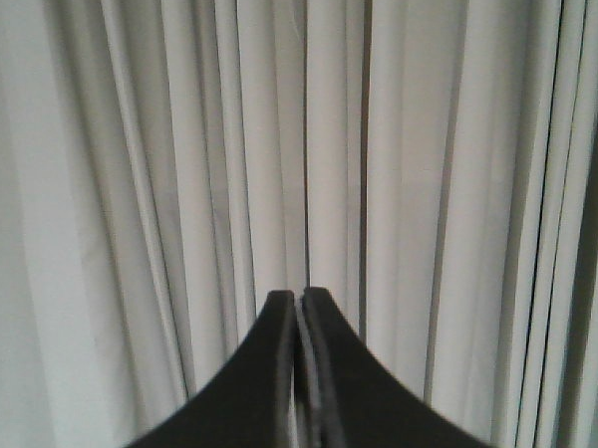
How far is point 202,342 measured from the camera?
99.7 cm

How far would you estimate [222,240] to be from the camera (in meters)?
0.960

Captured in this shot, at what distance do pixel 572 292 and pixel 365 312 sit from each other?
1.217 feet

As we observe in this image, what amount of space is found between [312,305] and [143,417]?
101.0 centimetres

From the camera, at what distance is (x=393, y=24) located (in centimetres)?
77.1

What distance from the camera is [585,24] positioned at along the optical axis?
0.769 m

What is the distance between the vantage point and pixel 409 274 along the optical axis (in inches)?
37.54

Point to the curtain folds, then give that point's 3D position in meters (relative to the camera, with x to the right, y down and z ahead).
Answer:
[178, 178], at (-0.213, -0.080, 0.874)

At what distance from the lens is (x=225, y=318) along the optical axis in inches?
39.95

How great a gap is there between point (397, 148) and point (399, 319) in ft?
1.132

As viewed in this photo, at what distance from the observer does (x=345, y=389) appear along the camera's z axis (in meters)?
0.076

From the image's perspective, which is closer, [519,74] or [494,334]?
[519,74]

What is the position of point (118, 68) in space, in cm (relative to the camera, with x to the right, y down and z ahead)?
(-29.3, -25.3, 79.6)

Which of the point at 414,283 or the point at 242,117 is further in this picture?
the point at 414,283

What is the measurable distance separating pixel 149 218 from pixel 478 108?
59.9cm

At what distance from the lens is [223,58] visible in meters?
0.806

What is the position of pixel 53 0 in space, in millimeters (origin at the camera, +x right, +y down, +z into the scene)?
(-375, -342, 746)
